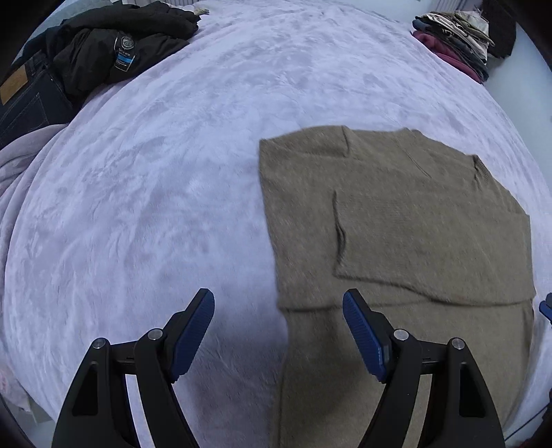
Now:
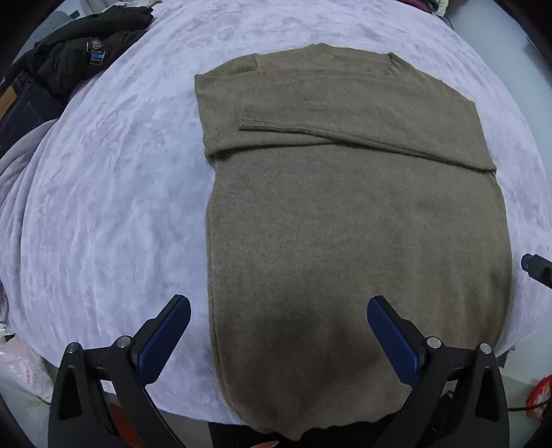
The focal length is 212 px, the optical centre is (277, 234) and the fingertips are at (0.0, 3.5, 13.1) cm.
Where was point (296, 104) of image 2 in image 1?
[403, 238]
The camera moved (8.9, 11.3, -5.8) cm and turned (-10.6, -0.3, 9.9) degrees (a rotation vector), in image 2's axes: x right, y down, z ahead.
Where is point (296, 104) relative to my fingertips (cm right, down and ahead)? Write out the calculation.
Same point in image 1: (403, 238)
Lens distortion: too large to triangulate
Estimated depth ≈ 22.5 cm
Right of the camera ≈ 2.3 cm
Down from the camera ≈ -16.0 cm
From the fingertips = (right, down, depth) - fingertips = (2.3, -16.0, 22.5) - (0.0, 3.5, 13.1) = (2.3, -19.5, 9.4) cm
Between the fingers? no
